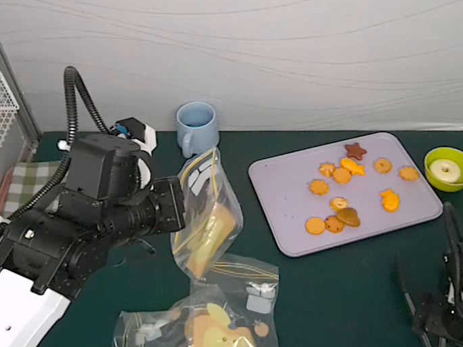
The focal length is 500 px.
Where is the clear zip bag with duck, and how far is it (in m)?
(203, 335), 0.861 m
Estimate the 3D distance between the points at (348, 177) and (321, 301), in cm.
31.9
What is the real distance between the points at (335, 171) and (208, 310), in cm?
45.1
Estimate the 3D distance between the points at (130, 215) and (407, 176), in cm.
77.4
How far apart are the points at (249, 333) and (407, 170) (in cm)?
54.0
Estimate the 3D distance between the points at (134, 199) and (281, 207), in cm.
59.0
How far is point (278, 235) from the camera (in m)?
1.046
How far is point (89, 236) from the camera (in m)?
0.469
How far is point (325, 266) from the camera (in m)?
0.995
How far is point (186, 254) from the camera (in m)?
0.702
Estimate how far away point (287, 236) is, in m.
1.050
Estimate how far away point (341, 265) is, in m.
0.999
